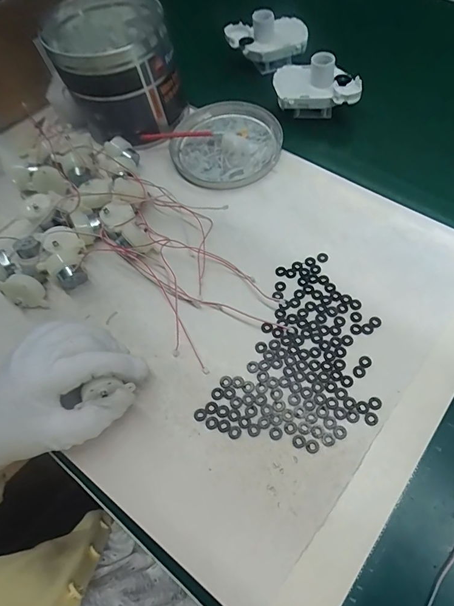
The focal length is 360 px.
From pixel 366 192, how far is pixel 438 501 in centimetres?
31.0

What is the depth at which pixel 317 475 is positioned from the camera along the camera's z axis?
0.834ft

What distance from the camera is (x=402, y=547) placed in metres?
0.221

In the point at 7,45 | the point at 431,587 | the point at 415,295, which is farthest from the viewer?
the point at 7,45

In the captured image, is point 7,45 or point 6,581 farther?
point 7,45

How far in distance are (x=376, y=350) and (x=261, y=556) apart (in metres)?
0.185

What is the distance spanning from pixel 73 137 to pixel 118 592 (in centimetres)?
46.1

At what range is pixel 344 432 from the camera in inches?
10.47

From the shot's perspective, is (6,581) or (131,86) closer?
(6,581)

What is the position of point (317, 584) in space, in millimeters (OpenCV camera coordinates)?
(63, 194, 220)

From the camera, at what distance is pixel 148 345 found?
33.3 centimetres

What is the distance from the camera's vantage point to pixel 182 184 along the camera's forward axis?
42.9 cm

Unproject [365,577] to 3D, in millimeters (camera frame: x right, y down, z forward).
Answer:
(95, 190, 217)

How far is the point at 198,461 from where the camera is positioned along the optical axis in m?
0.273

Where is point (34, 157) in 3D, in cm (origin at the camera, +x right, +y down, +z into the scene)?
(-21.0, -15.8, 44.9)

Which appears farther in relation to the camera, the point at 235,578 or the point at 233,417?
the point at 233,417

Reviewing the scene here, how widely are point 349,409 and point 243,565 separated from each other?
13.8 centimetres

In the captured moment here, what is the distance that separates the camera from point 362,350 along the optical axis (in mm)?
296

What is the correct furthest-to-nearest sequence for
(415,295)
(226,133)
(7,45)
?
1. (7,45)
2. (226,133)
3. (415,295)

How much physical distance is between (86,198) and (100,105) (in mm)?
115

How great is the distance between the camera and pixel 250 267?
14.19 inches

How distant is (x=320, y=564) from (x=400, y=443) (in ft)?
0.347

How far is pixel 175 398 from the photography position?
304 millimetres
